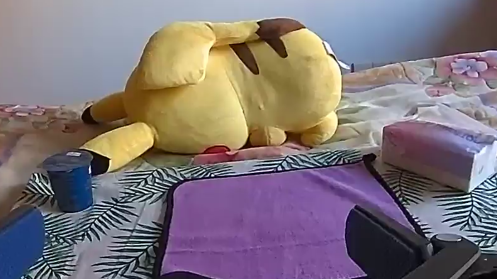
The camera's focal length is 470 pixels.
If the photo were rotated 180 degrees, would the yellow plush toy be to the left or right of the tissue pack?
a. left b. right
b.
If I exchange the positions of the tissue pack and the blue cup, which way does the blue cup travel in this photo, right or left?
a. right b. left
a.
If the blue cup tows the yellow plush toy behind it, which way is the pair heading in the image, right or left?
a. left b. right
a.
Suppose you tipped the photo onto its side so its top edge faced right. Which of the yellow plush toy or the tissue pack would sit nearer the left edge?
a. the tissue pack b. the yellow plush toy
a.
